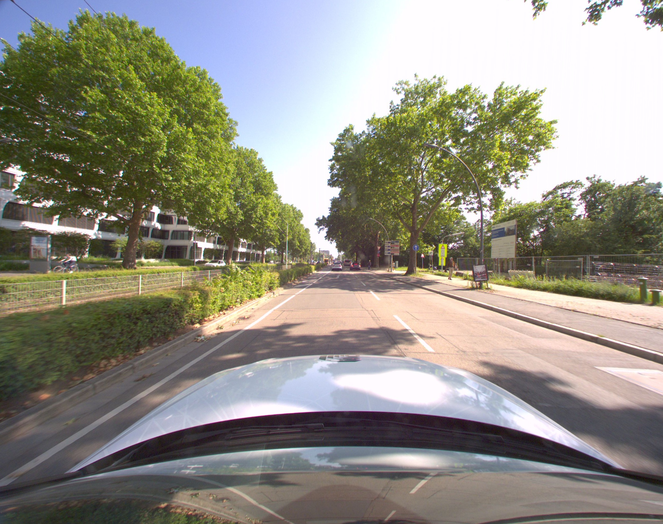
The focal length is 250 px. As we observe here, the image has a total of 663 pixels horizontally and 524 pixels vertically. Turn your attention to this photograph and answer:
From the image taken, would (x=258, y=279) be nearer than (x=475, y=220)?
Yes

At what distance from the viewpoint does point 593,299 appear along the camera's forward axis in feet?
35.2

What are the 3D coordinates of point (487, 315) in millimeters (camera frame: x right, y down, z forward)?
(4905, 1765, 8043)

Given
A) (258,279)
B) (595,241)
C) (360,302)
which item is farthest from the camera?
(595,241)

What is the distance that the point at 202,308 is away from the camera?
5.95 m

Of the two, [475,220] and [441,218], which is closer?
[441,218]

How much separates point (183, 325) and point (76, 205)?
94.1 feet

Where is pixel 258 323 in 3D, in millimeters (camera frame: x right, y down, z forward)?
(-2104, 1693, 6757)

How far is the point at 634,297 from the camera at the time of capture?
9.55 meters

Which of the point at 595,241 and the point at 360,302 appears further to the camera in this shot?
the point at 595,241

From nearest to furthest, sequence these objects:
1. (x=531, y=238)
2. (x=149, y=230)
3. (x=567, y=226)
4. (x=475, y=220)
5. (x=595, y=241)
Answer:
(x=595, y=241) → (x=567, y=226) → (x=531, y=238) → (x=149, y=230) → (x=475, y=220)

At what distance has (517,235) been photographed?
27.6m

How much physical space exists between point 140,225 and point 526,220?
43875 mm

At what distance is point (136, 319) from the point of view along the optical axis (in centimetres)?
403

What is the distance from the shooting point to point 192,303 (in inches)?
219

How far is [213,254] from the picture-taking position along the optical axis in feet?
185

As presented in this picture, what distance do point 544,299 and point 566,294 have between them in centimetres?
299

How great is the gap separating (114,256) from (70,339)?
185 ft

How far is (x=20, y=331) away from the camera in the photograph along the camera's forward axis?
2601mm

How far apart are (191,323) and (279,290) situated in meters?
7.76

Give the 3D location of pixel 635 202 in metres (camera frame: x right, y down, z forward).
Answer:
(28.10, -5.42, 23.29)

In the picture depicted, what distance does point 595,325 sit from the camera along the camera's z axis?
630 cm

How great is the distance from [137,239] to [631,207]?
50.6 meters
